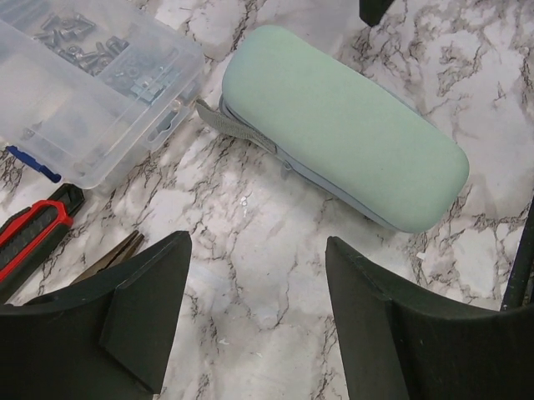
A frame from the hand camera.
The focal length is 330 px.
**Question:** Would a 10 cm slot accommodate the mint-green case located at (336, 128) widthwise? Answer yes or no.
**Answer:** yes

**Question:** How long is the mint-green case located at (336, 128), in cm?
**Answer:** 17.4 cm

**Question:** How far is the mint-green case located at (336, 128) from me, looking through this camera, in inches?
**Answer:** 8.4 in

